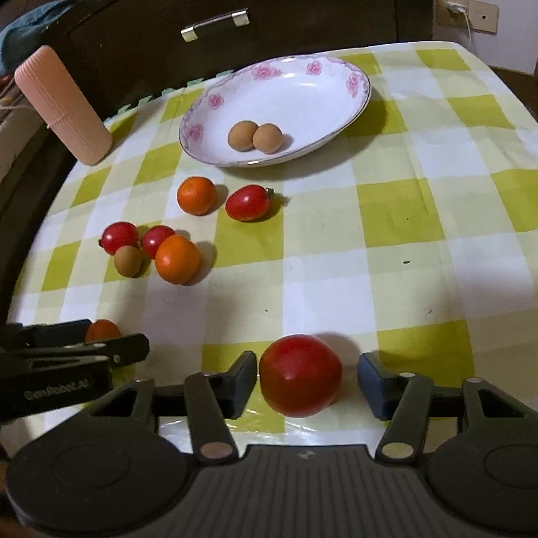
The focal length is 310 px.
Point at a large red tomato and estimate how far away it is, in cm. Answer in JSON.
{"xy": [300, 371], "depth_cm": 12.5}
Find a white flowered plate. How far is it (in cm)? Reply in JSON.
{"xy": [309, 96], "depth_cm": 27.1}
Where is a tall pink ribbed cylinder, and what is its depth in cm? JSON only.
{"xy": [95, 142], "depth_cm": 29.6}
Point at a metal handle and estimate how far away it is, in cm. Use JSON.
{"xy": [187, 34], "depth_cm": 27.2}
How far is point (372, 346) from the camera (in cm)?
17.4
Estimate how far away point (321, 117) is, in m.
0.25
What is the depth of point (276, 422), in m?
0.17
